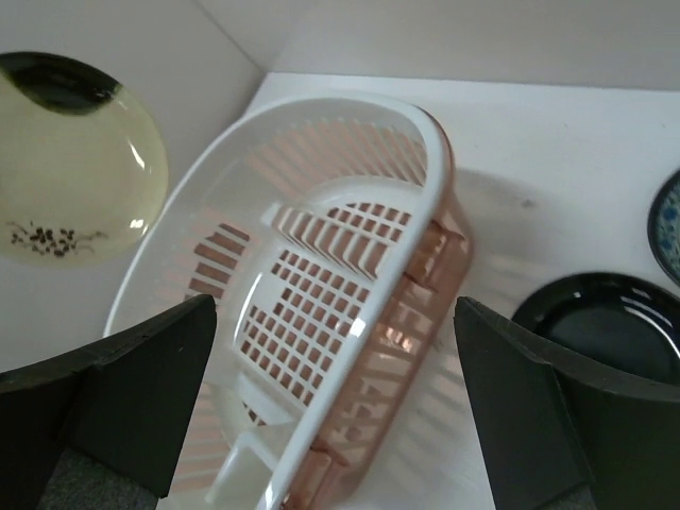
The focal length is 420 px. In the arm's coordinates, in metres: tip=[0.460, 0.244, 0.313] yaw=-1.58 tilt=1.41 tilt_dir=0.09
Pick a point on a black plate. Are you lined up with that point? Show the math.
Black plate: at (617, 319)
Going straight down, the gripper lands at: (516, 412)
Offset right in the picture ≈ 0.094 m
Offset up in the picture ≈ 0.064 m
Picture right, in the arm's axes = (cos(yaw), sin(yaw)) = (cos(-1.58), sin(-1.58)) = (-0.009, -1.000)
Picture up, in the arm's axes = (-sin(yaw), cos(yaw)) = (1.000, -0.009)
Move = offset right × picture right + offset up × picture up = 0.094 × (-0.009, -1.000) + 0.064 × (1.000, -0.009) = (0.063, -0.095) m
New position = tip + move = (0.460, 0.244) + (0.063, -0.095) = (0.523, 0.149) m
Length of the move = √(0.063² + (-0.095)²) = 0.114 m
Lined up (within 0.02 m)? 0.114 ≥ 0.02, so no
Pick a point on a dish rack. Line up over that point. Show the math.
Dish rack: at (317, 218)
Going straight down, the gripper lands at: (516, 412)
Offset right in the picture ≈ -0.181 m
Offset up in the picture ≈ 0.230 m
Picture right, in the arm's axes = (cos(yaw), sin(yaw)) = (cos(-1.58), sin(-1.58)) = (-0.009, -1.000)
Picture up, in the arm's axes = (-sin(yaw), cos(yaw)) = (1.000, -0.009)
Move = offset right × picture right + offset up × picture up = -0.181 × (-0.009, -1.000) + 0.230 × (1.000, -0.009) = (0.232, 0.179) m
New position = tip + move = (0.460, 0.244) + (0.232, 0.179) = (0.692, 0.423) m
Length of the move = √(0.232² + 0.179²) = 0.293 m
Lined up before moving (within 0.02 m)? 0.293 ≥ 0.02, so no
